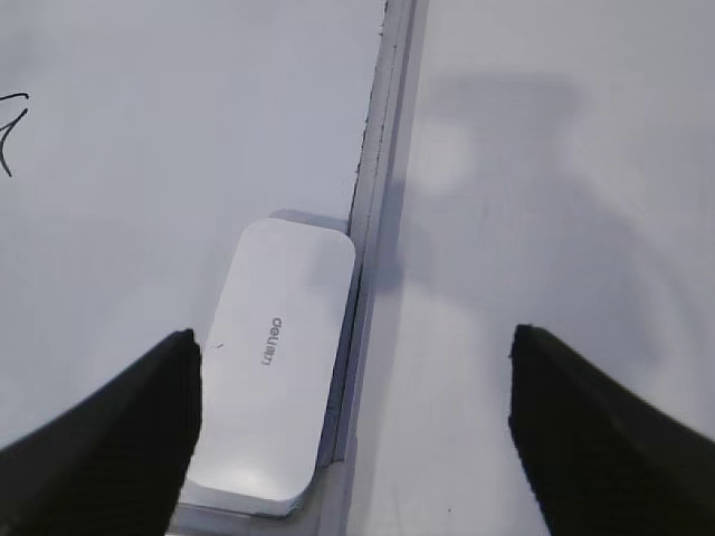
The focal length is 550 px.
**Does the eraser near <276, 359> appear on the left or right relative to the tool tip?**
left

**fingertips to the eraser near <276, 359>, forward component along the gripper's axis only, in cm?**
about 11.5 centimetres

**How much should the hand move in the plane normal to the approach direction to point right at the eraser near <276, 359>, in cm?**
3.5 centimetres to the left; 8.1 centimetres down

